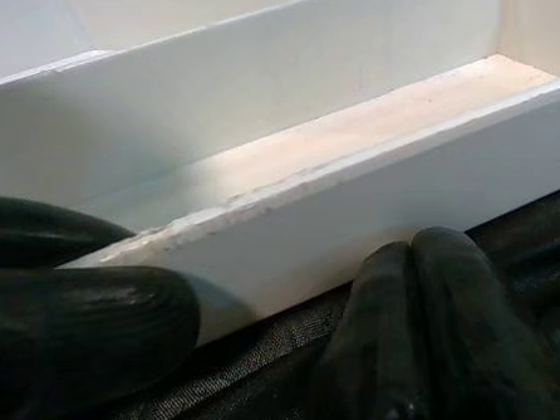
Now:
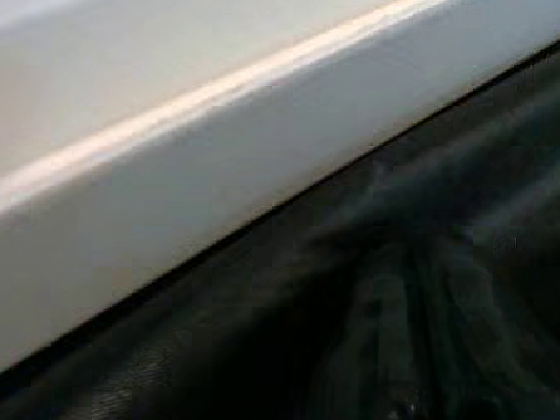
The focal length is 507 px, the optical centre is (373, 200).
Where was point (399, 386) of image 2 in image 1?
on the gripper
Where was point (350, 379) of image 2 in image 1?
on the gripper
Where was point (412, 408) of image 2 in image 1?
on the gripper
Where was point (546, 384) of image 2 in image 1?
on the gripper
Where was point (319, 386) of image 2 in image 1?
on the gripper
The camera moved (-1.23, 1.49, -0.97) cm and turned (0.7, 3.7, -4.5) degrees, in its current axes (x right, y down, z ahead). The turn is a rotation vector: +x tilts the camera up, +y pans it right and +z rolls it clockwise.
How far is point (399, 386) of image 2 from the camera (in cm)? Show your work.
Match in image 1: it moves with the camera, so can't triangulate
Depth ≈ 5.8 cm
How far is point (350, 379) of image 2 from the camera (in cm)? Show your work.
Match in image 1: it moves with the camera, so can't triangulate
Depth ≈ 6.0 cm
